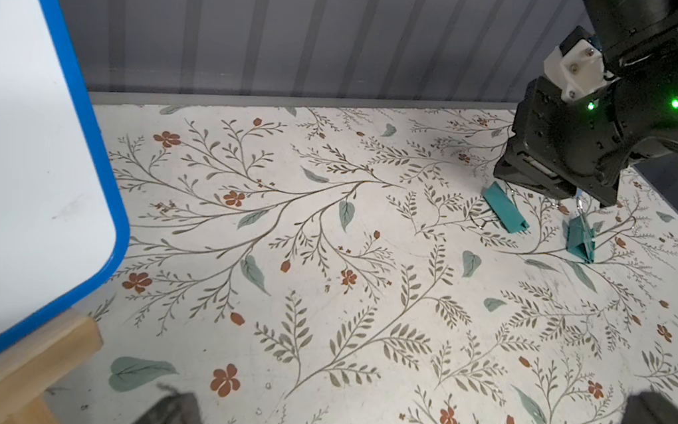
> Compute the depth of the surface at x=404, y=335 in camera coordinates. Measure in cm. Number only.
33.1
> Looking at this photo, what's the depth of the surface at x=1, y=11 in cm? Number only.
15.0
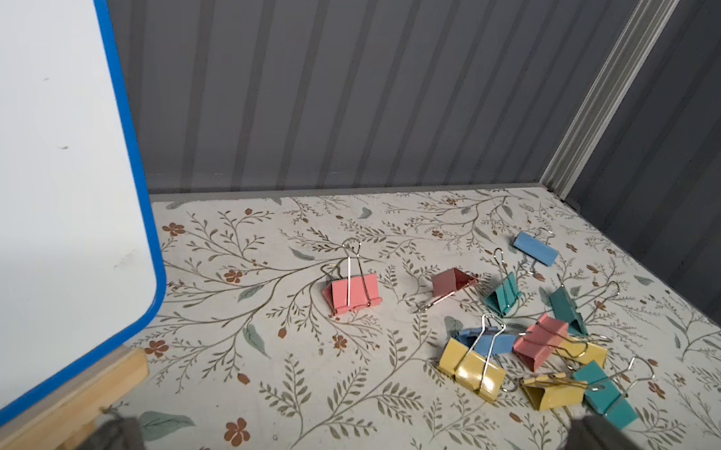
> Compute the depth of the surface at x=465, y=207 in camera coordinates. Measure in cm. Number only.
62.4
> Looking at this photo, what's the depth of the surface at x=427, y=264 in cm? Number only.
49.6
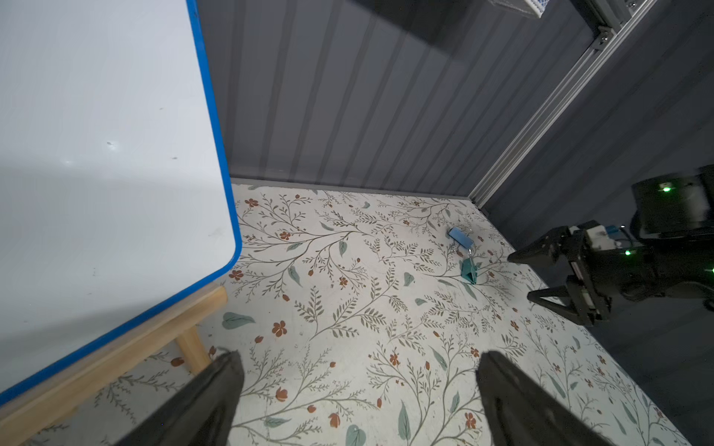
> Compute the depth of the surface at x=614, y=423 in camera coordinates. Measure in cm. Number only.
37.5
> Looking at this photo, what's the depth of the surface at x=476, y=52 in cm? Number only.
45.8
